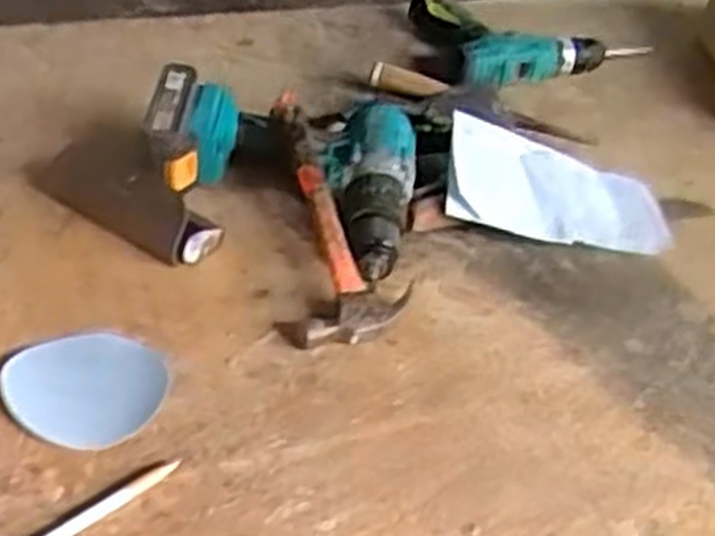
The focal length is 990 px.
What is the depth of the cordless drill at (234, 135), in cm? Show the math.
Edge pixels: (144, 130), (414, 188)
Physical size parallel to the image plane ≈ 24.0 cm
Size in the image = sqrt((414 - 144)^2 + (188 - 130)^2) = 276 px
Depth = focal length * physical size / size in the image = 990 * 24.0 / 276 = 86.1 cm
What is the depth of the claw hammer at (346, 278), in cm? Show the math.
Edge pixels: (272, 106), (401, 311)
Physical size parallel to the image plane ≈ 20.4 cm
Size in the image = sqrt((401 - 272)^2 + (311 - 106)^2) = 242 px
Depth = focal length * physical size / size in the image = 990 * 20.4 / 242 = 83.5 cm
